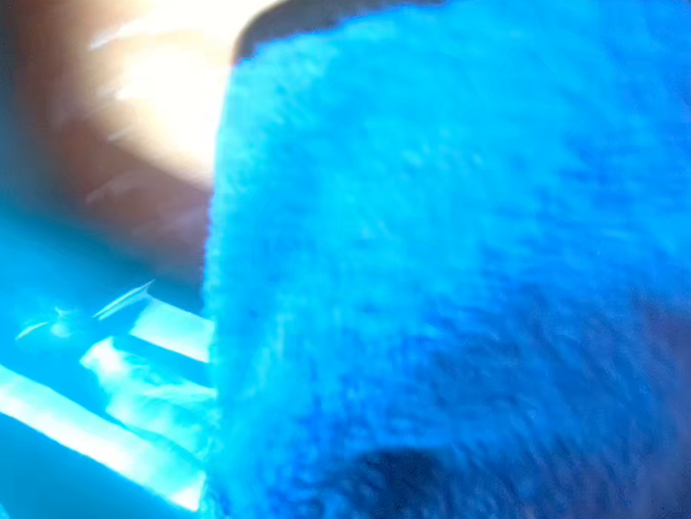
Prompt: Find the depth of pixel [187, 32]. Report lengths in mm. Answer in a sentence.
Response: The distance from the camera to pixel [187, 32] is 176 mm.

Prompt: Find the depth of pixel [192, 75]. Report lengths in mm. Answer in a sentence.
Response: The distance from the camera to pixel [192, 75] is 176 mm.

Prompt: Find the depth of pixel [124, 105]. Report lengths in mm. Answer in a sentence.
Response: The distance from the camera to pixel [124, 105] is 189 mm.

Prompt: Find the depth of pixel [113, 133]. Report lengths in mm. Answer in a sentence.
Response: The distance from the camera to pixel [113, 133] is 191 mm.

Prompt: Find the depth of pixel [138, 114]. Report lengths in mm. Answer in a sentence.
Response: The distance from the camera to pixel [138, 114] is 187 mm.

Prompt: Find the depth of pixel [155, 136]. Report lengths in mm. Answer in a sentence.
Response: The distance from the camera to pixel [155, 136] is 184 mm.

